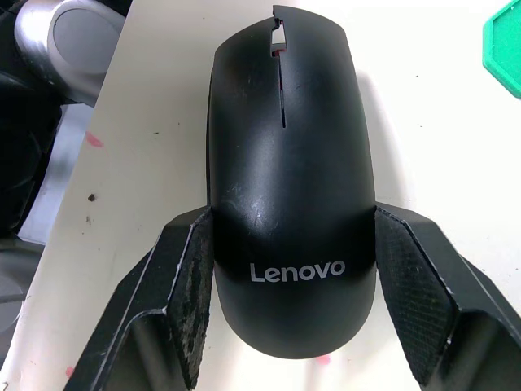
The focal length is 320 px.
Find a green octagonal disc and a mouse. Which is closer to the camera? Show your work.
Green octagonal disc: pixel (501, 30), depth ≈ 13.5 cm
Mouse: pixel (290, 173), depth ≈ 8.9 cm
Compare the depths: 8.9 < 13.5
Closer to the camera: mouse
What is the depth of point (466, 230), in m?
0.125
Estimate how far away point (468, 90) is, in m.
0.135
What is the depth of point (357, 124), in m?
0.104
